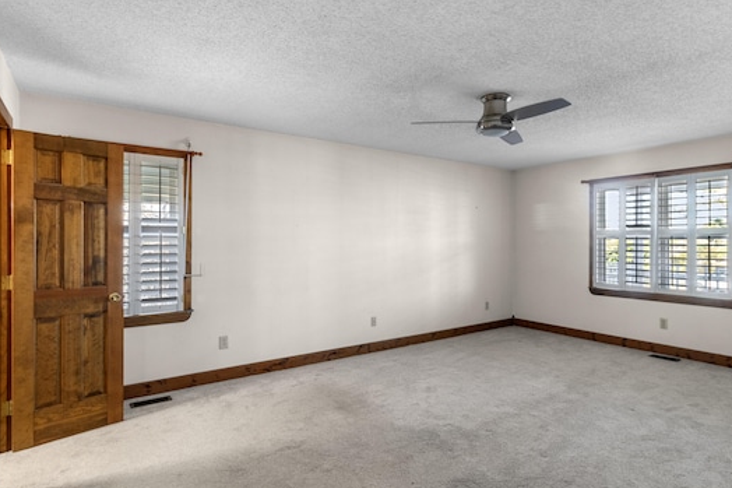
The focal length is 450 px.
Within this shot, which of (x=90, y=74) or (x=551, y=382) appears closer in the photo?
(x=90, y=74)

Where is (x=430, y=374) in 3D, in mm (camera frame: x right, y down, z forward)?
(684, 1358, 4628)

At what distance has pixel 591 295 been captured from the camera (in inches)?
237

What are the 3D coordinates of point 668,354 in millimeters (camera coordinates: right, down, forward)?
(3651, 1333, 5160)

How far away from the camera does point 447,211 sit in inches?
253

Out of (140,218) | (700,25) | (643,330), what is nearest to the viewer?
(700,25)

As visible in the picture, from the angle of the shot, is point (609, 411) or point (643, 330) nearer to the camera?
point (609, 411)

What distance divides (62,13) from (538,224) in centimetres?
613

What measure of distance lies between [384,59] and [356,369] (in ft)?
10.5

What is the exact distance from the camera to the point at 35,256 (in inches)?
127

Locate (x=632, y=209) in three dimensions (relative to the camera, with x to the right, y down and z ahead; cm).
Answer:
(344, -45, 557)

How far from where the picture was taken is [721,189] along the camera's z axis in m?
4.75

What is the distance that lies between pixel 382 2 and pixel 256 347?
363 cm

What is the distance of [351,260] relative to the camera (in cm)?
547

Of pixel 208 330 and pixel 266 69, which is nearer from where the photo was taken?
pixel 266 69

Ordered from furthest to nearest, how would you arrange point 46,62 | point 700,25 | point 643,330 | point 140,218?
point 643,330
point 140,218
point 46,62
point 700,25

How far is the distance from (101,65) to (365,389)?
10.7 feet

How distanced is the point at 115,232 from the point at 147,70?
4.02ft

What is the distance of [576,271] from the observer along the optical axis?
622 centimetres

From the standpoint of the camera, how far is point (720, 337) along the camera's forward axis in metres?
4.74

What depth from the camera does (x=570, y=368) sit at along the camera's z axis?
4708 millimetres

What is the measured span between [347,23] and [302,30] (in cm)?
27

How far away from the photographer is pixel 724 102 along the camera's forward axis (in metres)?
3.59
